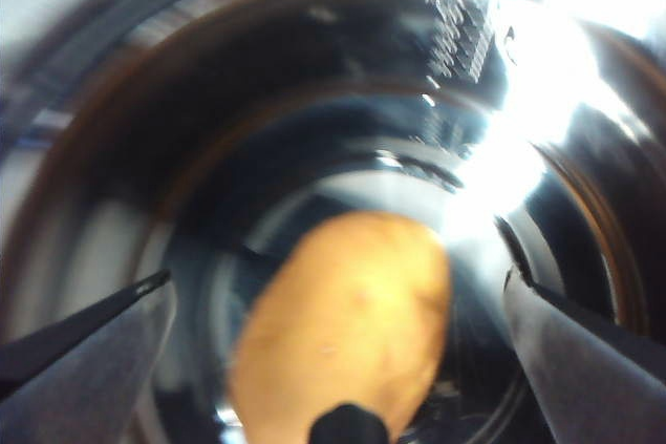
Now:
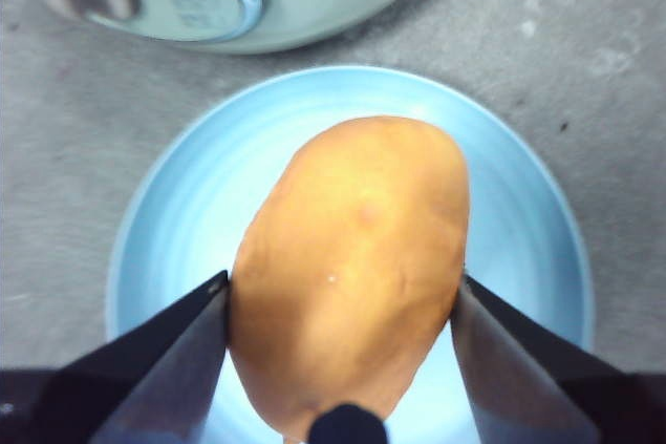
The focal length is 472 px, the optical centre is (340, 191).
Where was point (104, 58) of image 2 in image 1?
out of view
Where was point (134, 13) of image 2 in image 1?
out of view
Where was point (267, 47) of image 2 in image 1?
out of view
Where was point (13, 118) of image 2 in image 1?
out of view
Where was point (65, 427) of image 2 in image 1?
on the gripper
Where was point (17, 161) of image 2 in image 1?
out of view
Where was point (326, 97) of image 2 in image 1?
out of view
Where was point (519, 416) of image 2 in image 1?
on the gripper
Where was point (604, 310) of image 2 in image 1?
out of view
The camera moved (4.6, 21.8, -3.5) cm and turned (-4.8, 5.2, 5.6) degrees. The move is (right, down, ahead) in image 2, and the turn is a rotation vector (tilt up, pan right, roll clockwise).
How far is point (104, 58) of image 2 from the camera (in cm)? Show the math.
Same point in image 1: out of view, so can't triangulate
Depth by eye: about 25.8 cm
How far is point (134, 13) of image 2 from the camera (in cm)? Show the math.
Same point in image 1: out of view, so can't triangulate
Depth by eye: about 18.4 cm
